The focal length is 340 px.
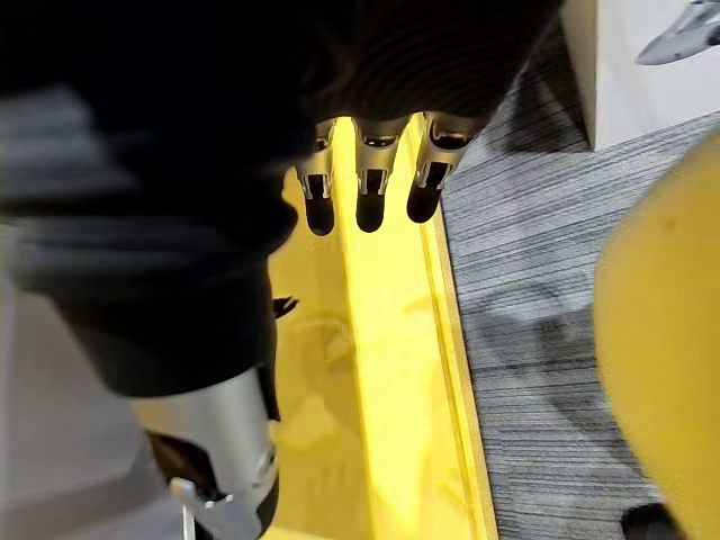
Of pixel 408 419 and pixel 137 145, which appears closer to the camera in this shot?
pixel 137 145

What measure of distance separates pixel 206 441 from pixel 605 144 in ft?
1.934

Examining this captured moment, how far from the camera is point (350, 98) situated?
0.064 metres

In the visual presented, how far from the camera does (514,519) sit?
527 mm

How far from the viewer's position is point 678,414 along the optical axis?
0.471 ft

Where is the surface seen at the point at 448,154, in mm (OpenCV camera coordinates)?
(33, -42, 112)

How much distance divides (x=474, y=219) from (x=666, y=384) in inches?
17.95

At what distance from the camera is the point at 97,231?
48 mm

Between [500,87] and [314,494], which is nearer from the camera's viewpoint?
[500,87]

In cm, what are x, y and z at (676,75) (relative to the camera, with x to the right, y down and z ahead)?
(33.3, -21.0, 33.6)

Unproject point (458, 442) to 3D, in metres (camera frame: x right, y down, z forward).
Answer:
(0.130, 0.190, 0.404)

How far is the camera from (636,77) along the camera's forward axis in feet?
1.102

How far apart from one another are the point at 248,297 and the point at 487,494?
19.69 inches

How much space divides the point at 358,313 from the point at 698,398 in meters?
0.357

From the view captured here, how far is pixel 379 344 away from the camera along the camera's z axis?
0.448 m

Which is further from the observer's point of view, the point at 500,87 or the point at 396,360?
the point at 396,360

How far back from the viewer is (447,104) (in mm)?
71

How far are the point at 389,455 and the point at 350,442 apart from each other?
55 mm

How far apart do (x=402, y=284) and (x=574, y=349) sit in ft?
0.924

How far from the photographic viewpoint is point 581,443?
1.588 ft

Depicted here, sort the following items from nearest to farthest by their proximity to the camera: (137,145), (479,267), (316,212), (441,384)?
(137,145) → (316,212) → (441,384) → (479,267)

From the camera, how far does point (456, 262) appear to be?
595 millimetres

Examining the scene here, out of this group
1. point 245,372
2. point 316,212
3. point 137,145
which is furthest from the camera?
point 316,212
